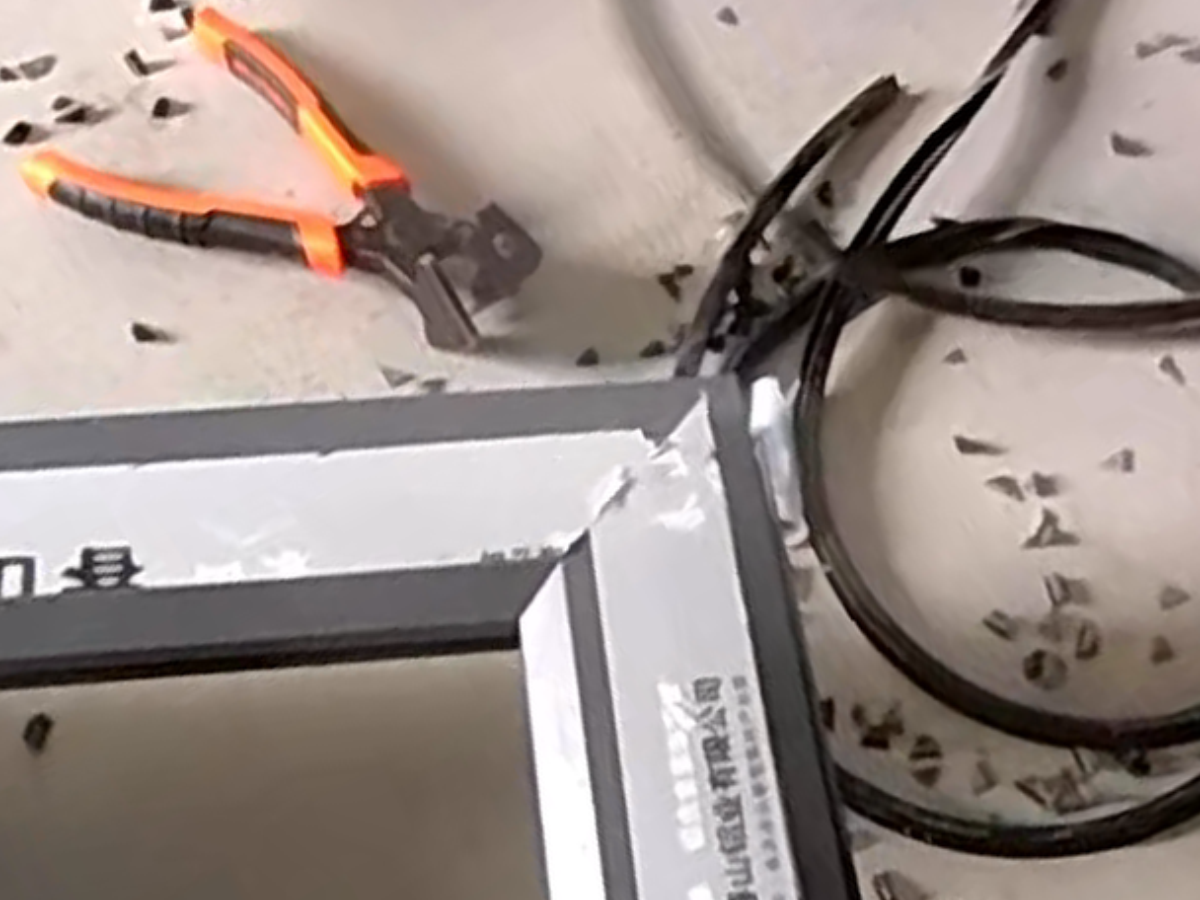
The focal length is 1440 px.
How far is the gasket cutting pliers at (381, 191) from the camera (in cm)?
48.3
